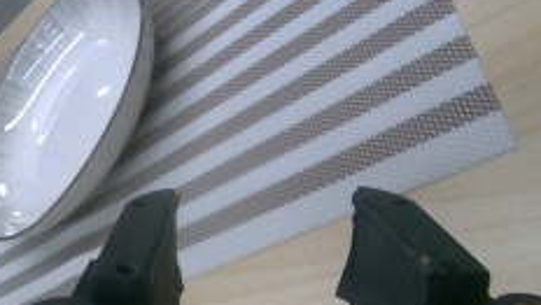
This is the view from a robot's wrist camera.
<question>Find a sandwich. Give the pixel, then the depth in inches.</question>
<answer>I can't see the sandwich here.</answer>
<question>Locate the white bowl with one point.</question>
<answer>column 57, row 105</answer>
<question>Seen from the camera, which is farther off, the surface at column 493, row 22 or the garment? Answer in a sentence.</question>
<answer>I'd need a view that shows the garment, and this one doesn't.</answer>
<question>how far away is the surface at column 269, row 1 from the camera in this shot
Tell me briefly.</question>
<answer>Around 10.5 inches.</answer>
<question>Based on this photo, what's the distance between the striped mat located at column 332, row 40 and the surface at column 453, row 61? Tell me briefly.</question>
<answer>roughly 2.2 inches</answer>
